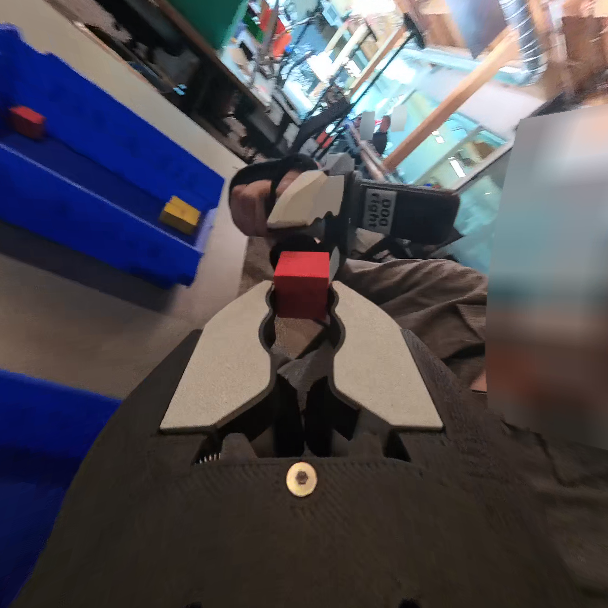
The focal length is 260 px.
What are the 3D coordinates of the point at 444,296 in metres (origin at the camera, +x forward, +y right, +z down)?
(0.382, 0.211, -0.011)

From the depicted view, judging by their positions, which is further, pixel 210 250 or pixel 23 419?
pixel 210 250

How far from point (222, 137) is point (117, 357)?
9.287 ft

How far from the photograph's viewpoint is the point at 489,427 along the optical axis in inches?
2.48

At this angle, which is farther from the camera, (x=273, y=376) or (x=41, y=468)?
(x=41, y=468)

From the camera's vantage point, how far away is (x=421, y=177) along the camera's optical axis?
4537 millimetres

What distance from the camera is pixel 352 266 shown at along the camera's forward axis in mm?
470

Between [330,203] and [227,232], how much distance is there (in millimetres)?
424

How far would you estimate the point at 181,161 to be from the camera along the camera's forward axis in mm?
419

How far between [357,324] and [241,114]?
2173 millimetres

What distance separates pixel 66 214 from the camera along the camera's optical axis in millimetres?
270

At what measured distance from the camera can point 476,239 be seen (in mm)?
3896

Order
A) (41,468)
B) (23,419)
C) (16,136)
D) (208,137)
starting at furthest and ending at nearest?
(208,137) > (16,136) > (41,468) > (23,419)

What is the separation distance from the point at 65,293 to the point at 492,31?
16.548 ft

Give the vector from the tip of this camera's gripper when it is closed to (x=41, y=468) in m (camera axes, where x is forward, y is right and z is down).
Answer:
(0.060, -0.208, 0.141)

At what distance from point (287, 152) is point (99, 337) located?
2.12m

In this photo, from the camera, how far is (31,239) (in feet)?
0.94

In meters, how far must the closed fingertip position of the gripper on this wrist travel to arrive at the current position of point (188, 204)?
0.42

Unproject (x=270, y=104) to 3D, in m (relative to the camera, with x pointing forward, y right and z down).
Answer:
(2.297, -0.301, -1.792)

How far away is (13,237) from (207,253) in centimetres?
23.8

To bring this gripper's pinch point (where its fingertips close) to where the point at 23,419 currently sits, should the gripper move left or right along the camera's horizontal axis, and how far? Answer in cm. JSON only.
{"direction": "left", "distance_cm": 19.3}

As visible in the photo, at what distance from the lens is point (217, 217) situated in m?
0.55

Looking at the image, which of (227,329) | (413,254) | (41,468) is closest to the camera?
(227,329)

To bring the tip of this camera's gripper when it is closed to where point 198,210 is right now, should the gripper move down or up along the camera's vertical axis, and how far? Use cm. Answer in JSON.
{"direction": "up", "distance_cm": 16.2}

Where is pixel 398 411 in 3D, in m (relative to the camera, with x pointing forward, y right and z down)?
(0.066, 0.024, 0.028)

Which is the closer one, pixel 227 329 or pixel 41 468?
pixel 227 329

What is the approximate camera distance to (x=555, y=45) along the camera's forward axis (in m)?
2.81
